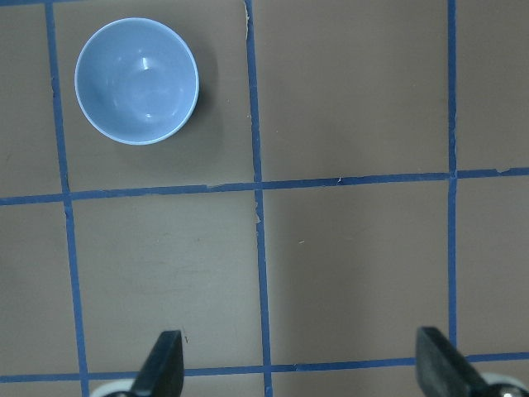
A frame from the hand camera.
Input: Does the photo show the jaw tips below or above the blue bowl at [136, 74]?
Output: Below.
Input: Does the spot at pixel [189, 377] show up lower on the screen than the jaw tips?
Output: Yep.
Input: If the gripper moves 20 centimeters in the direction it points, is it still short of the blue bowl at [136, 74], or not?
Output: Yep.
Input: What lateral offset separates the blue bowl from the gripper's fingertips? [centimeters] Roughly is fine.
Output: 17 centimeters to the left.
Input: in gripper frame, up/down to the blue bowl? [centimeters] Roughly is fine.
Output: 17 centimeters up.
